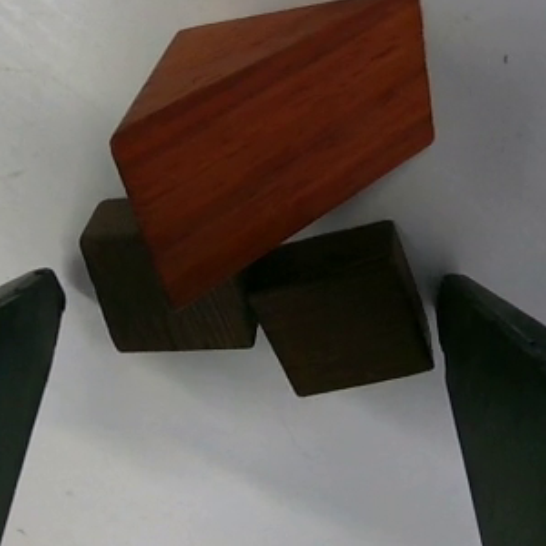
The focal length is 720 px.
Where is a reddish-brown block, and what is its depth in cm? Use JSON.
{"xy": [266, 117], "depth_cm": 10.4}
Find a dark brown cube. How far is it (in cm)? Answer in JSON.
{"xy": [335, 299], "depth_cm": 13.8}
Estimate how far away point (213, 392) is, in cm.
17.3
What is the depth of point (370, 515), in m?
0.192
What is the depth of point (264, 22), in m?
0.117
